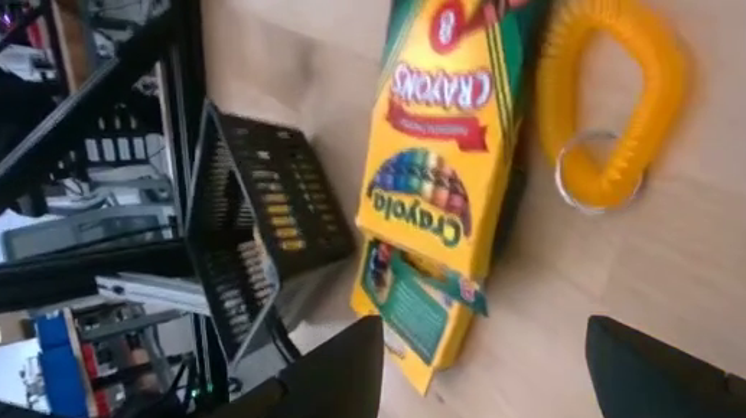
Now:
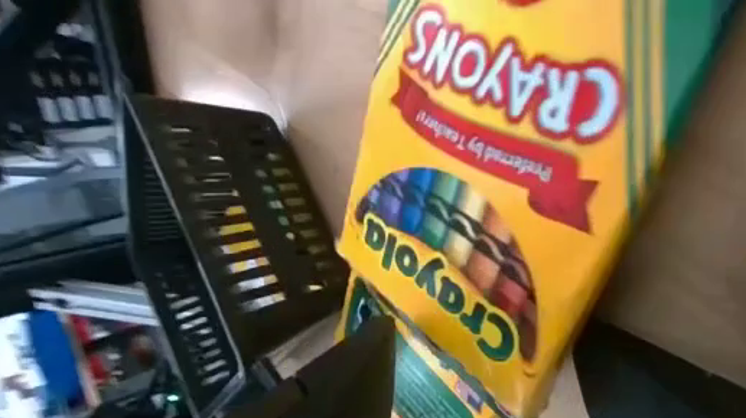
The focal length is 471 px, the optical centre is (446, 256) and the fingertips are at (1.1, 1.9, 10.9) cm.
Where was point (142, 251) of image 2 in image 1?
[195, 238]
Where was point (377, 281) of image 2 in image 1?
[382, 230]
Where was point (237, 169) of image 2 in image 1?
[279, 163]
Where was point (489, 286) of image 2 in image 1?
[445, 204]
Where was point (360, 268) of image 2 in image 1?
[371, 227]
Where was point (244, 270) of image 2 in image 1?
[284, 236]
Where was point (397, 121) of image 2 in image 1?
[389, 128]
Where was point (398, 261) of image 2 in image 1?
[394, 212]
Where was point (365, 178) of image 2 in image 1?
[372, 167]
